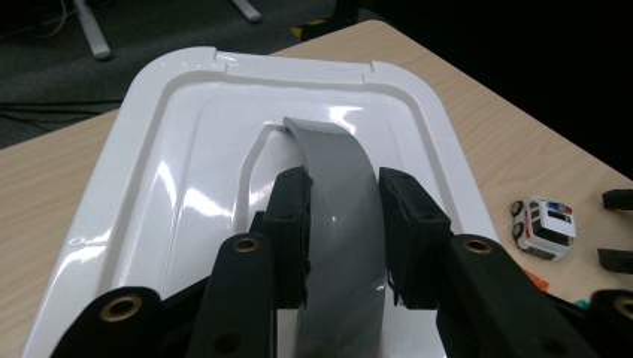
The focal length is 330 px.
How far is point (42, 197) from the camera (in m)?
0.307
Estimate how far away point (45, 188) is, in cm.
31.3
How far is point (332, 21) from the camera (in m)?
1.637
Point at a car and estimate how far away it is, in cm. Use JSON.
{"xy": [544, 227], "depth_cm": 29.3}
